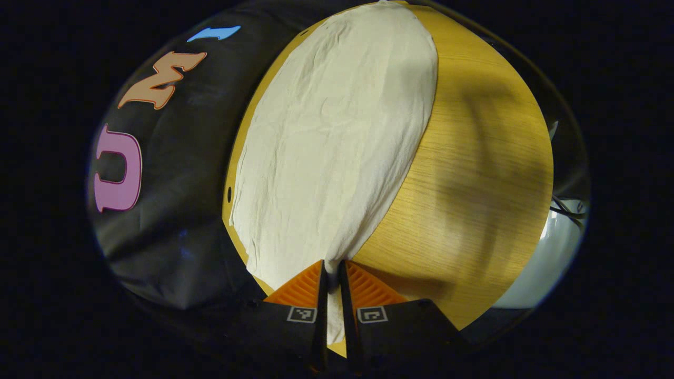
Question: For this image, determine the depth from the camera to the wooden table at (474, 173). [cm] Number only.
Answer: 8.1

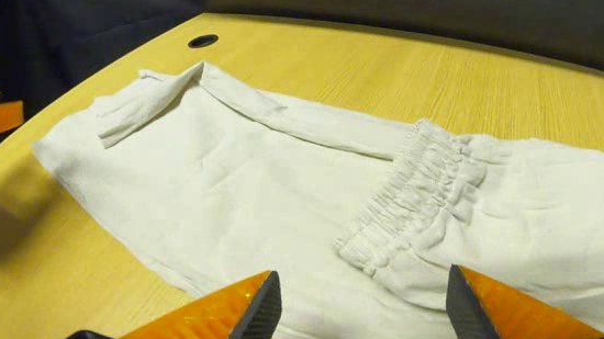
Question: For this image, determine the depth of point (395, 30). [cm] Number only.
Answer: 54.8

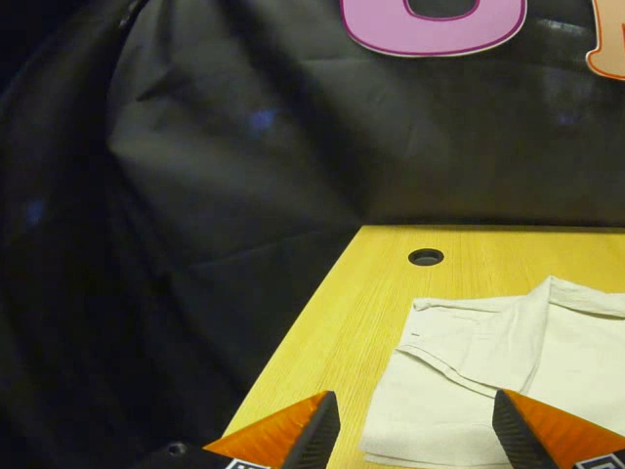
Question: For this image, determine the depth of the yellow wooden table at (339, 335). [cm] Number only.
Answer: 32.0

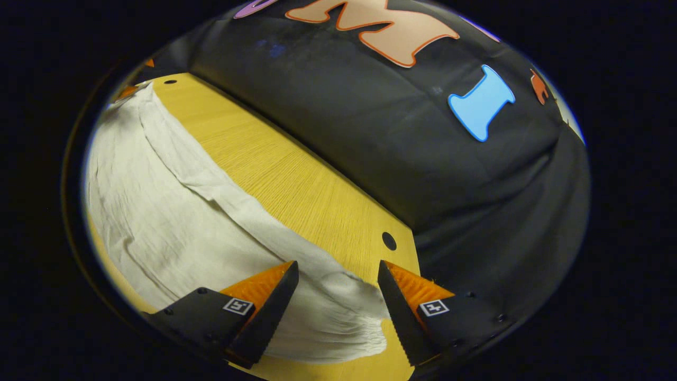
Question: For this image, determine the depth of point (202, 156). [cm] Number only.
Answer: 18.3

